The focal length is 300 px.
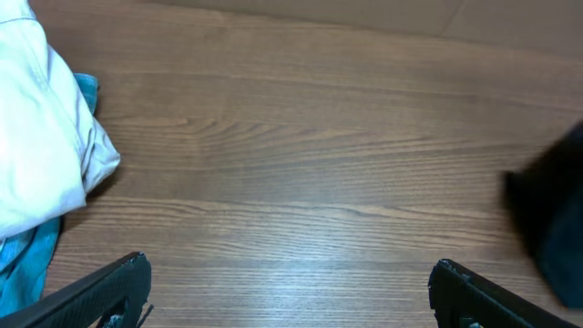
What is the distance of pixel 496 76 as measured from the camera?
1.850ft

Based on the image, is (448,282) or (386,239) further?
(386,239)

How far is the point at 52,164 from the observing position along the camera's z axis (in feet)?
0.914

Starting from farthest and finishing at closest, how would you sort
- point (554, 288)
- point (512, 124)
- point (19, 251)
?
point (512, 124), point (554, 288), point (19, 251)

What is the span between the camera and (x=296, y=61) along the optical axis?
50.4cm

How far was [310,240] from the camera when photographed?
356 mm

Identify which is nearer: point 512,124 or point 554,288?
point 554,288

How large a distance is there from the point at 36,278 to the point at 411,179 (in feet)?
1.479

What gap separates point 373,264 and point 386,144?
0.595 feet

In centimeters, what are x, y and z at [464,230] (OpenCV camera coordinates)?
(22.9, 8.8, 39.2)

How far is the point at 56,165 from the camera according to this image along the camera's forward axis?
0.280 metres

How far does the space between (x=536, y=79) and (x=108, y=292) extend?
756 mm

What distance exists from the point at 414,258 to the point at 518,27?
535 millimetres

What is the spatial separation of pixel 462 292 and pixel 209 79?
17.63 inches

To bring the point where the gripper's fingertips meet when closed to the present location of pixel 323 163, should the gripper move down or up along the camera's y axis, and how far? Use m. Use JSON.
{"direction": "up", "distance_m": 0.036}

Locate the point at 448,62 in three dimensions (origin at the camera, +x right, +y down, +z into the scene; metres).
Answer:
(0.299, -0.197, 0.563)

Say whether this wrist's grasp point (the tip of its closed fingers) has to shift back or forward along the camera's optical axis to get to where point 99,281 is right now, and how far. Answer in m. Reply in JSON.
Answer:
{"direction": "back", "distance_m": 0.024}

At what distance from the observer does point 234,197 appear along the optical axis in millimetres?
369

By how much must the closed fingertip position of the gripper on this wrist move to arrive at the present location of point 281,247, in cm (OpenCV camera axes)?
(-1.2, 6.3, 25.2)

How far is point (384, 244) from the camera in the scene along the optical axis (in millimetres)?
367

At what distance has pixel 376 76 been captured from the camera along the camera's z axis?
51.6cm

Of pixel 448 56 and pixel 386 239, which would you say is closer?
pixel 386 239

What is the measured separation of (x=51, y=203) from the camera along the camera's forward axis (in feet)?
0.914

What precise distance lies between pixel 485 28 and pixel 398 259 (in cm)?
51.4

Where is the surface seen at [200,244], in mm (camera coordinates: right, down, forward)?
(-104, 91, 335)

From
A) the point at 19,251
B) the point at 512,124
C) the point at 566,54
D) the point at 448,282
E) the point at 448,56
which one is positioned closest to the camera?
the point at 448,282

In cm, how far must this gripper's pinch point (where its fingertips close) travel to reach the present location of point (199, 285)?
25.9
